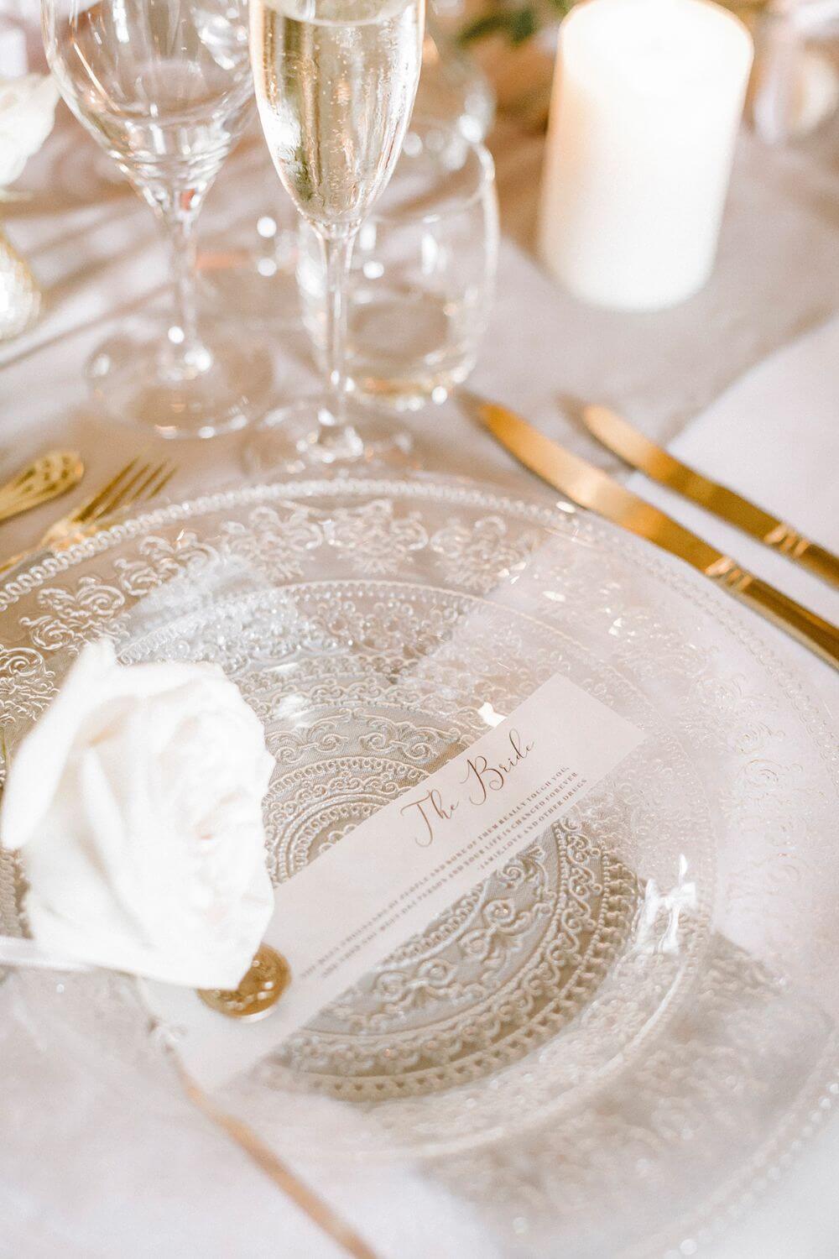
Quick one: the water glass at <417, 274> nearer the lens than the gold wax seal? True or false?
false
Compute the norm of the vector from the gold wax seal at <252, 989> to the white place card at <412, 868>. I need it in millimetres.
about 59 millimetres
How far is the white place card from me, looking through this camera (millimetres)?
about 524 millimetres
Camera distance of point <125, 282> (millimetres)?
about 726 millimetres
